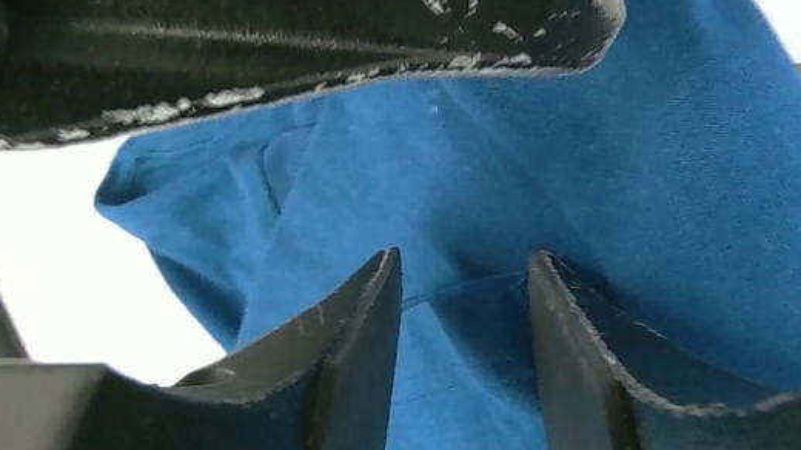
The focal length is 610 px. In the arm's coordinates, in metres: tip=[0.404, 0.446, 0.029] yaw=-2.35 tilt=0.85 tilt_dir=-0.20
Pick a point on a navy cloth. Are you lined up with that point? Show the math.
Navy cloth: at (684, 168)
Going straight down, the gripper lands at: (480, 254)
Gap right in the image ≈ 0.051 m
Gap up in the image ≈ 0.028 m
Image right, in the arm's axes = (cos(yaw), sin(yaw)) = (cos(-2.35), sin(-2.35)) = (-0.703, -0.711)
Image up, in the arm's axes = (-sin(yaw), cos(yaw)) = (0.711, -0.703)
Move = gap right * image right + gap up * image up = 0.051 * (-0.703, -0.711) + 0.028 * (0.711, -0.703) = (-0.016, -0.056) m
Target = tip + move = (0.404, 0.446) + (-0.016, -0.056) = (0.388, 0.390) m
Distance to move = sqrt((-0.016)^2 + (-0.056)^2) = 0.058 m
Lined up (within 0.02 m)? 0.058 >= 0.02, so no
